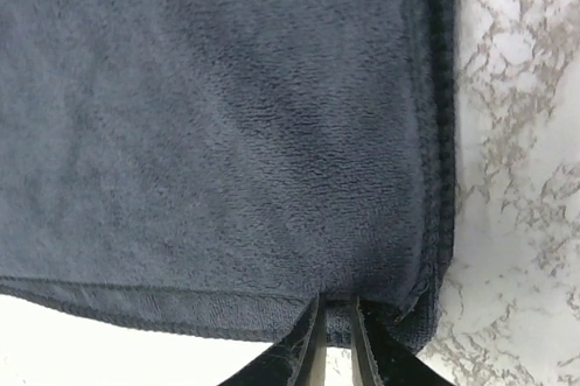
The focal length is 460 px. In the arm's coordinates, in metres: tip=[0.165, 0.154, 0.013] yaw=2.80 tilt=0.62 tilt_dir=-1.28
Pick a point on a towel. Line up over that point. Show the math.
Towel: at (214, 145)
Spot straight below the gripper: (344, 300)
Gap right in the image ≈ -0.046 m
Gap up in the image ≈ 0.048 m
Image right, in the arm's axes = (cos(yaw), sin(yaw)) = (cos(2.80), sin(2.80)) = (-0.942, 0.335)
Image up, in the arm's axes = (-sin(yaw), cos(yaw)) = (-0.335, -0.942)
Move = gap right · image right + gap up · image up = -0.046 · (-0.942, 0.335) + 0.048 · (-0.335, -0.942) = (0.027, -0.061) m
New position = tip + move = (0.165, 0.154) + (0.027, -0.061) = (0.192, 0.093) m
Length of the move = √(0.027² + (-0.061)²) = 0.067 m
Already lined up (within 0.02 m)? 0.067 ≥ 0.02, so no
